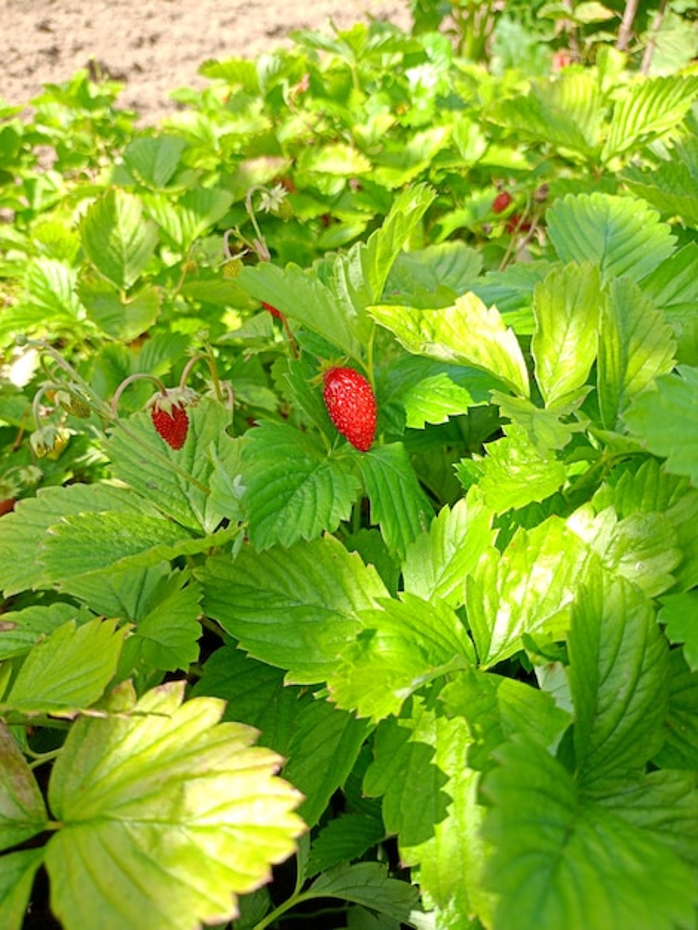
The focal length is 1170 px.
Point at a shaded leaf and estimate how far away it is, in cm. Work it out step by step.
Location: (291, 603)
Endpoints: (204, 599), (383, 596)
Apparent size = sqrt((383 - 204)**2 + (599 - 596)**2) = 179 px
Real size ~ 3.8 cm
Distance = focal length * real size / apparent size = 1170 * 3.8 / 179 = 24.8 cm
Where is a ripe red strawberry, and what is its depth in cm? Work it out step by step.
Location: (351, 406)
Endpoints: (336, 369), (367, 450)
Apparent size = sqrt((367 - 336)**2 + (450 - 369)**2) = 87 px
Real size ~ 1.9 cm
Distance = focal length * real size / apparent size = 1170 * 1.9 / 87 = 25.6 cm
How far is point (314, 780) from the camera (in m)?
0.23
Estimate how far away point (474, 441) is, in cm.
30.1
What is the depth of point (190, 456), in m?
0.28
